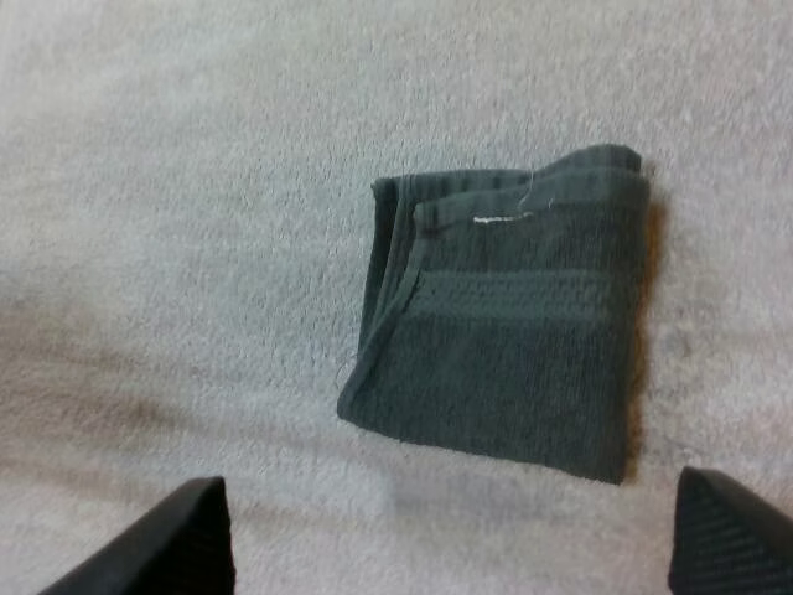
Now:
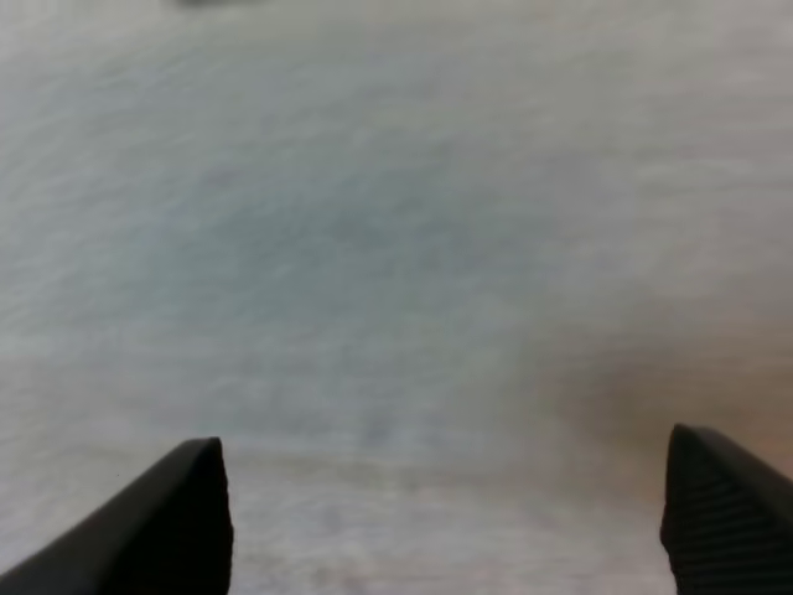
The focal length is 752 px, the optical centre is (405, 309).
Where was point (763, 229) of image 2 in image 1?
out of view
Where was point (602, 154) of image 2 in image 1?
out of view
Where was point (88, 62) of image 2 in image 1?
out of view
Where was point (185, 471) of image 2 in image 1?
on the gripper
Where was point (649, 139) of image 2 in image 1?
out of view
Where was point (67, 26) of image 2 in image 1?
out of view
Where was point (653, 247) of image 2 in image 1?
out of view
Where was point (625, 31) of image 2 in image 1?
out of view
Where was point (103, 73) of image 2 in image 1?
out of view
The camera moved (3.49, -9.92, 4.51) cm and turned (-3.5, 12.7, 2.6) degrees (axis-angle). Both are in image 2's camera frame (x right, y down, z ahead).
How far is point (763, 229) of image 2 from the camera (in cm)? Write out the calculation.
Same point in image 1: out of view, so can't triangulate
Depth by eye ≈ 31.0 cm
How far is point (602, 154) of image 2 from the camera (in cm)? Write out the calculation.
Same point in image 1: out of view, so can't triangulate
Depth by eye ≈ 33.4 cm
